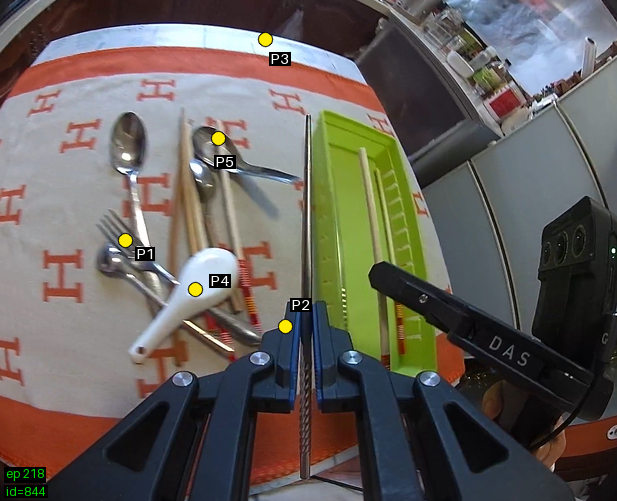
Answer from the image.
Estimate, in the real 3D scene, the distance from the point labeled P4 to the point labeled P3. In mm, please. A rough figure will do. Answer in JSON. {"answer_mm": 450}
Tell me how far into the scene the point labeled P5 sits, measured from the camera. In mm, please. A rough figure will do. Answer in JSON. {"answer_mm": 223}
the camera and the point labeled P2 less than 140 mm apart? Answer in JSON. {"answer": true}
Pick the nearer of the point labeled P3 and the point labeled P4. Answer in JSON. {"answer": "point labeled P4"}
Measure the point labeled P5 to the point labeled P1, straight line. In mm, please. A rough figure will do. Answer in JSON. {"answer_mm": 133}
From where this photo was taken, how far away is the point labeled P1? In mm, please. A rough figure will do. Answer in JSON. {"answer_mm": 170}
